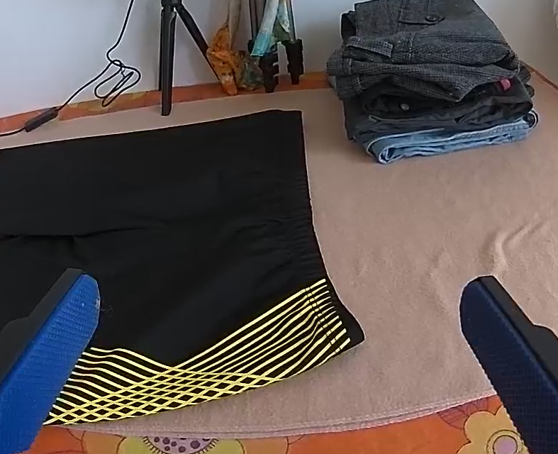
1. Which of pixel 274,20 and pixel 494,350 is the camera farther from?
pixel 274,20
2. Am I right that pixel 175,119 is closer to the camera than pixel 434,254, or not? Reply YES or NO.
NO.
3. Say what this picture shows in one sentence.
A black garment with yellow lines lies flat on a beige cloth, with a stack of folded clothes behind it and two blue gripper fingers in the foreground.
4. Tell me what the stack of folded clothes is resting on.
The stack is resting on a beige cloth.
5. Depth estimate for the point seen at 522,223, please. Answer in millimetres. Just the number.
398
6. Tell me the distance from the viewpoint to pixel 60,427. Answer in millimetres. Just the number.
273
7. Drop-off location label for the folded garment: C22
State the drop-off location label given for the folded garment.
The drop-off location label is C22.
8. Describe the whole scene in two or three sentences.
A black garment with a pattern of yellow lines is spread out on a beige cloth, which lies over an orange floral fabric. A pile of folded dark and blue clothes sits at the upper right, and black stand legs, a cable and some colorful fabric are by the white wall at the back. Two blue and black gripper fingers reach in from the lower left and lower right.
